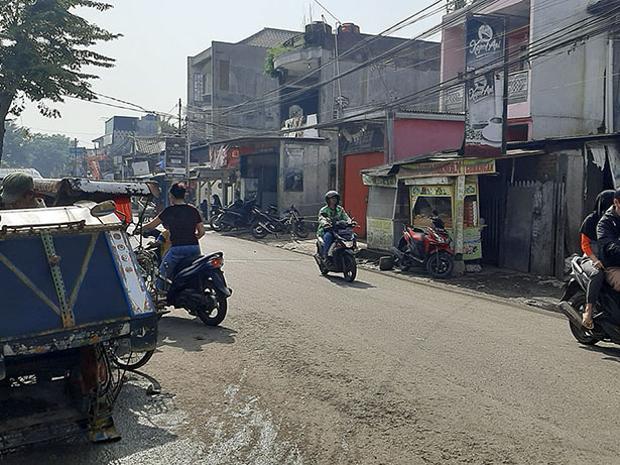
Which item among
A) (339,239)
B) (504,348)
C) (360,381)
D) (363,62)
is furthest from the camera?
(363,62)

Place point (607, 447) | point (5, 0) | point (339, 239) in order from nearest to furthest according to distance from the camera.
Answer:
point (607, 447) < point (339, 239) < point (5, 0)

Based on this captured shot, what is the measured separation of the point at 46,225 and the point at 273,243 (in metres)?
20.4

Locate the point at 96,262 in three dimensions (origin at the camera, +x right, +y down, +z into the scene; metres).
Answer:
(-1.43, 0.20, 4.85)

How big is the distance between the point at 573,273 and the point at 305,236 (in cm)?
1951

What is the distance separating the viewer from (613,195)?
23.3 ft

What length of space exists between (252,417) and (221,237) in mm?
22647

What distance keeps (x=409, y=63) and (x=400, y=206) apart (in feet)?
67.6

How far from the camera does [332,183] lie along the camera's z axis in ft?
101

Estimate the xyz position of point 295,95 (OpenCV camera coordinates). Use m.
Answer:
(-0.69, -6.99, 35.82)

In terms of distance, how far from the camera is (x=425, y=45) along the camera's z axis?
36895 millimetres

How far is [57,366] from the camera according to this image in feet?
16.9

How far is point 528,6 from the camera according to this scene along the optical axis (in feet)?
76.3

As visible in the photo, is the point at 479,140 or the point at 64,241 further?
the point at 479,140

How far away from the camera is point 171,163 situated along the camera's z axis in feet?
140

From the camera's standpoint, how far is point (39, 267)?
4.65 m

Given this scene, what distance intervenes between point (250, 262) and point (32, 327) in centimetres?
1270

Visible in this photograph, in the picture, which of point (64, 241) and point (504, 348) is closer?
point (64, 241)

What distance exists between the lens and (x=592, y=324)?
7.14 metres

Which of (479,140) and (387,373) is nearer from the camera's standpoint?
(387,373)

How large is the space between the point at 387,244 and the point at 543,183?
16.4ft

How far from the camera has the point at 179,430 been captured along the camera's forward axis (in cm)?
497

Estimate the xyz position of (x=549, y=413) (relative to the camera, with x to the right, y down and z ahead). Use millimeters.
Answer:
(1768, 1333, 5013)
